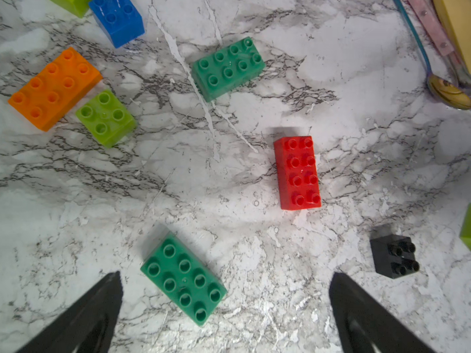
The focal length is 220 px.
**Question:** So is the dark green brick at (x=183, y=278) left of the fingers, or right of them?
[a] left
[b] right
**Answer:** [a] left

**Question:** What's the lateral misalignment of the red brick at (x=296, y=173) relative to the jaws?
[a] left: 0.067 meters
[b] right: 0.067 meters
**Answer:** [b] right: 0.067 meters

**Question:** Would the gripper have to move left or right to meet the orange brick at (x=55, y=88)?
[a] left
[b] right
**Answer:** [a] left

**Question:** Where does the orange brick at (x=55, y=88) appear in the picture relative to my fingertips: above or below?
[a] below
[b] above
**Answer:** [b] above

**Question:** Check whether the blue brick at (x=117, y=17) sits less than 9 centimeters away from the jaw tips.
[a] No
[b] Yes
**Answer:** [a] No

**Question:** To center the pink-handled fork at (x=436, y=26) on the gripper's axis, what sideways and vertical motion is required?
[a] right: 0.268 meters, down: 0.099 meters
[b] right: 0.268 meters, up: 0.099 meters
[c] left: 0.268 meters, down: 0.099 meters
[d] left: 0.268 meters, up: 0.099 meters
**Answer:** [b] right: 0.268 meters, up: 0.099 meters

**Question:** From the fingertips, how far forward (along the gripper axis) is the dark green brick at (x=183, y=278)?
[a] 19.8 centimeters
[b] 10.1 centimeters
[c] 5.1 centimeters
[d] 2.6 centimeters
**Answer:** [c] 5.1 centimeters

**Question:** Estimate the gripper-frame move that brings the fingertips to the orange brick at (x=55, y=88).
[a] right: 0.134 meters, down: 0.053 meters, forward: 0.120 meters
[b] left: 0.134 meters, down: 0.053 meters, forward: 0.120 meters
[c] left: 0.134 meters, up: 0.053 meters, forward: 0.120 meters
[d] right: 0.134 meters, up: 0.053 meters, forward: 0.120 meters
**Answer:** [c] left: 0.134 meters, up: 0.053 meters, forward: 0.120 meters

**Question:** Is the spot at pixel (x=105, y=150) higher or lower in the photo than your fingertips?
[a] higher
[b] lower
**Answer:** [a] higher

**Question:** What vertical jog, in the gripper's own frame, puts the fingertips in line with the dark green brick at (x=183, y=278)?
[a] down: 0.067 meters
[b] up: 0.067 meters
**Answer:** [a] down: 0.067 meters

